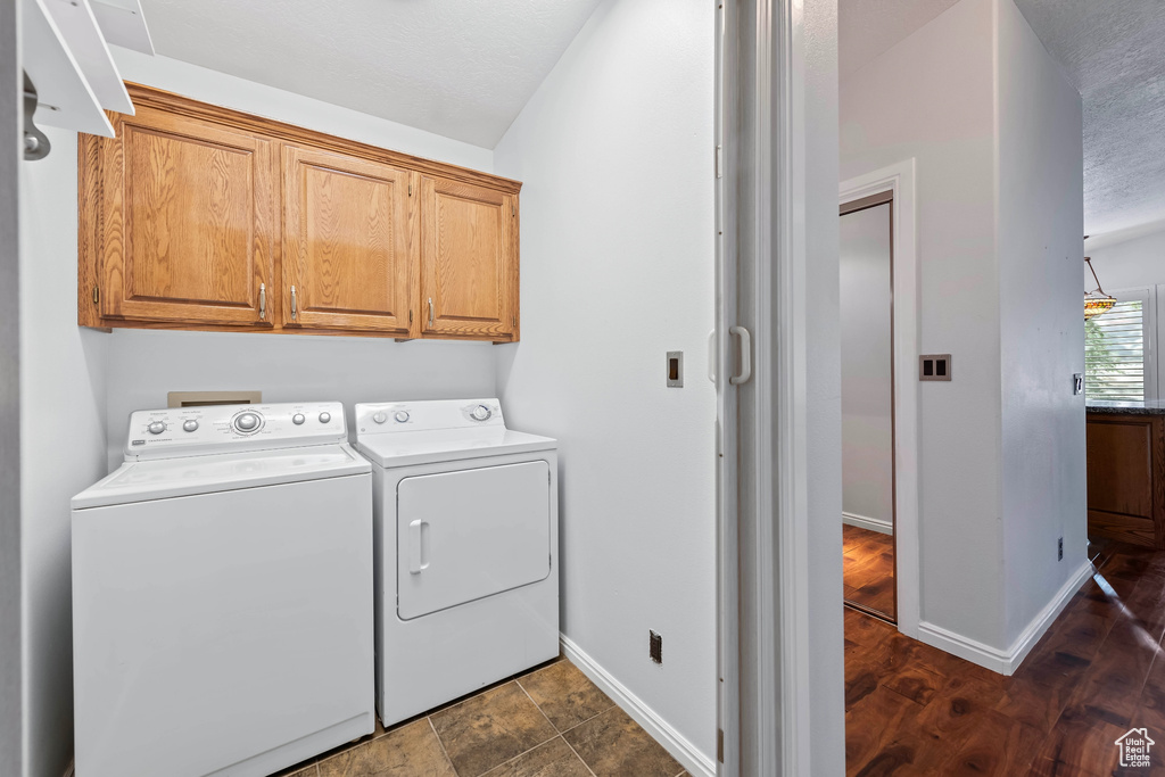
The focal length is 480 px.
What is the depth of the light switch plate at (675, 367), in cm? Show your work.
Edges: (674, 351), (674, 388)
Actual size ≈ 11.1 cm
Size in pixels = 388 - 351 = 37 px
Depth = focal length * actual size / size in pixels = 480 * 11.1 / 37 = 144.0 cm
